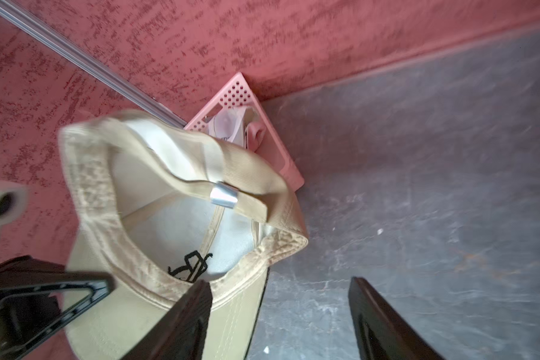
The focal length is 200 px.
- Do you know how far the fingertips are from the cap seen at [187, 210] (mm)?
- Distance is 177 millimetres.
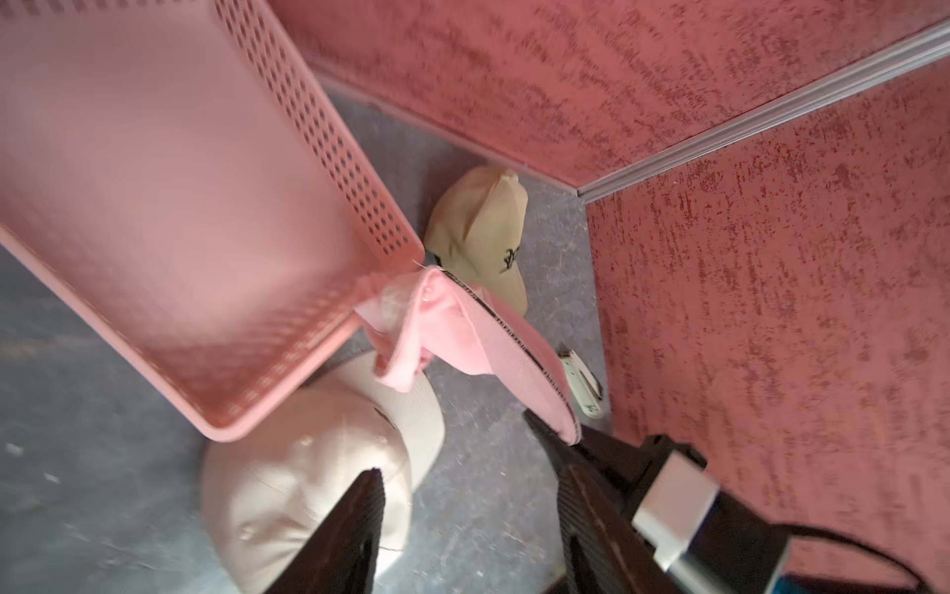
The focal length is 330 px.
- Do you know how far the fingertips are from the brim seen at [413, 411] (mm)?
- Distance is 367 millimetres.
